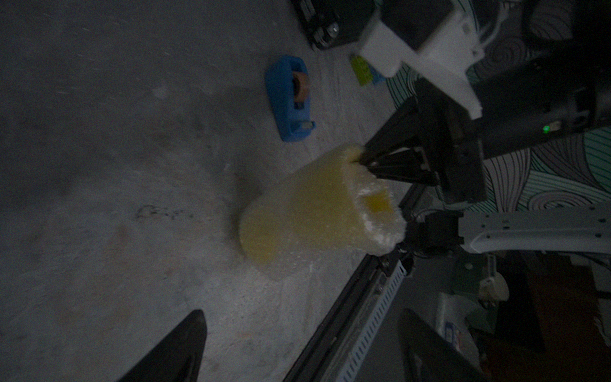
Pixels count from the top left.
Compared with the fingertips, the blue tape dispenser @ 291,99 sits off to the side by 17 mm left.
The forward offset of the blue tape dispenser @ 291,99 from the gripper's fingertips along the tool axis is 307 mm.
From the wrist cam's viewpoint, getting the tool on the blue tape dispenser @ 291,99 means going up.
